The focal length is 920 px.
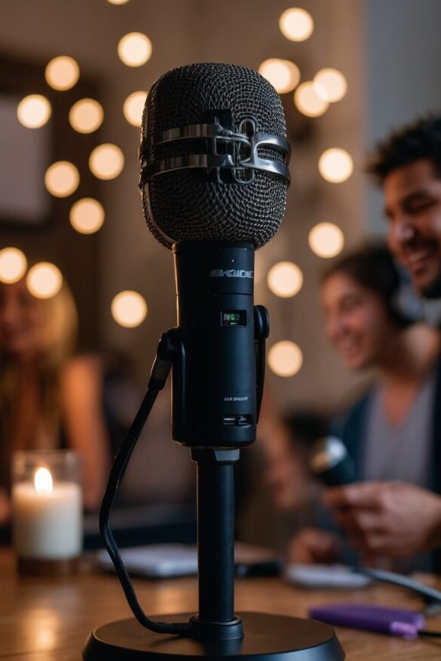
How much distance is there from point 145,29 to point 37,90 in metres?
0.28

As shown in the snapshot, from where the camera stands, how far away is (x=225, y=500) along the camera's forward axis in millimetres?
605

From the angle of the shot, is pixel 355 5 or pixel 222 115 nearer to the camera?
pixel 222 115

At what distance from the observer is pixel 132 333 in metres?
1.66

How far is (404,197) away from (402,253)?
9cm

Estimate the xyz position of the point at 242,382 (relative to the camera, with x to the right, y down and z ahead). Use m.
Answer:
(0.01, 0.03, 0.59)

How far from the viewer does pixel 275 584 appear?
1125 millimetres

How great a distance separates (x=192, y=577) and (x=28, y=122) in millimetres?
822

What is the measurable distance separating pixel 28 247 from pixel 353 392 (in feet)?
2.16

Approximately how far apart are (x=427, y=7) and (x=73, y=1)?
0.71 meters

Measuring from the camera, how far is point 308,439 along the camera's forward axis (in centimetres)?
180

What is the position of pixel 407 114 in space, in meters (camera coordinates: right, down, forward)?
(0.37, -0.42, 1.81)

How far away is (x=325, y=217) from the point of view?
1.80 metres

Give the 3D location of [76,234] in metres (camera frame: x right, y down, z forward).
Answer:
(-0.25, -0.17, 1.60)

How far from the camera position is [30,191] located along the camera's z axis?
1.55 metres

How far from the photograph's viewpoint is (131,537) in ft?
5.33

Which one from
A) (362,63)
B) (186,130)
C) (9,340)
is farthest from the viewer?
(362,63)

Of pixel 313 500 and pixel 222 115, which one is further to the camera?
pixel 313 500

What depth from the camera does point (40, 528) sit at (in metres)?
1.20

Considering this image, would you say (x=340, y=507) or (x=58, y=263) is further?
(x=58, y=263)

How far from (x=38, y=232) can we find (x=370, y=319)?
0.61 meters

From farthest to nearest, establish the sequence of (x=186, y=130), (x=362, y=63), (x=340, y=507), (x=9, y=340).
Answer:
(x=362, y=63), (x=9, y=340), (x=340, y=507), (x=186, y=130)

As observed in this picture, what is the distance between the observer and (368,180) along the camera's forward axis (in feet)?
5.65
